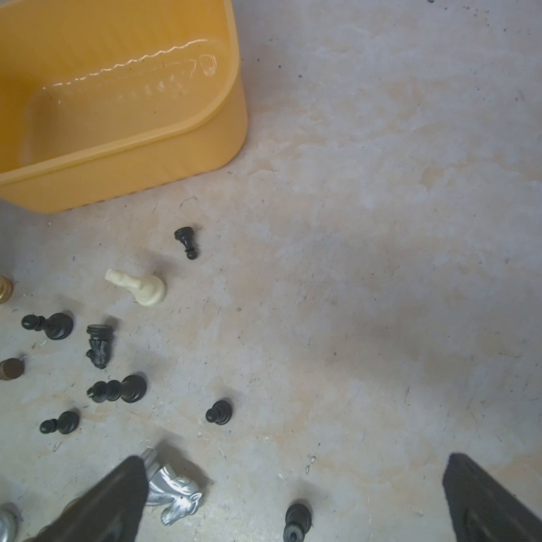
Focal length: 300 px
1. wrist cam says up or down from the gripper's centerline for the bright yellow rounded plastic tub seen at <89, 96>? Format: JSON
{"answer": "up"}
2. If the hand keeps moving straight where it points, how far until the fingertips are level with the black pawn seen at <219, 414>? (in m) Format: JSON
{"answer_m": 0.085}
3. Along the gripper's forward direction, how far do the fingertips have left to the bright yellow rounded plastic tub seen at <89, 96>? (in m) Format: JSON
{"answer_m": 0.280}
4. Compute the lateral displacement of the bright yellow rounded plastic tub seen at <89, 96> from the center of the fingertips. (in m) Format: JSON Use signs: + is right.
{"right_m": -0.208}
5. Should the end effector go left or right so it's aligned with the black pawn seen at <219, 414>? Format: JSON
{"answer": "left"}
